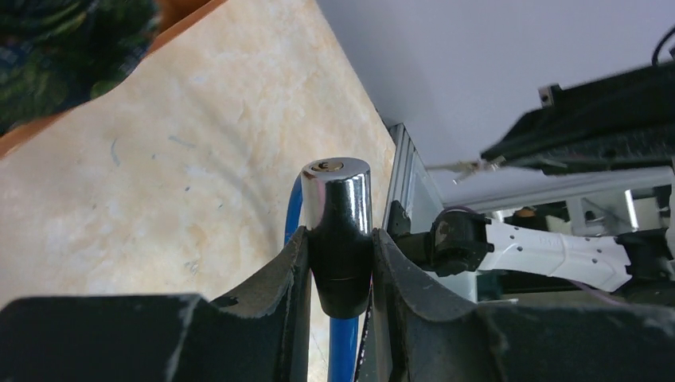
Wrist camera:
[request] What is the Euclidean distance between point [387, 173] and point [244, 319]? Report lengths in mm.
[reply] ~611 millimetres.
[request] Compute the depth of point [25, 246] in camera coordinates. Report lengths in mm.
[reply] ~185 millimetres.
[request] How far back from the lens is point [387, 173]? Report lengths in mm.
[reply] ~644 millimetres.
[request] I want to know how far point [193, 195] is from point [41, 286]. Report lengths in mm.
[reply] ~114 millimetres.
